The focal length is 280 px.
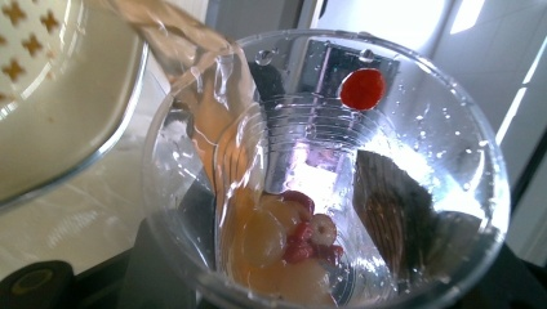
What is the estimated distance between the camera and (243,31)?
1.608 meters

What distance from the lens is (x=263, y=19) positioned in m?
1.584
